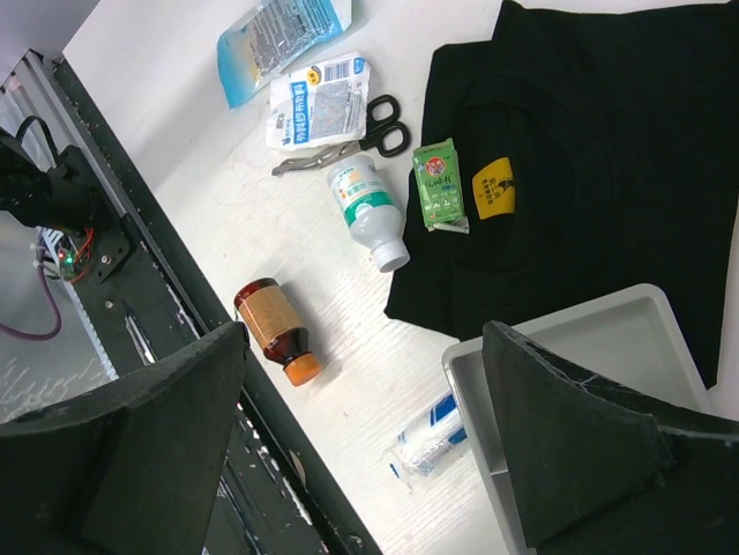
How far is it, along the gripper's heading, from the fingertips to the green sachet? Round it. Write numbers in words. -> Eight inches.
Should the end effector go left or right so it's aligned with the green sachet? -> Right.
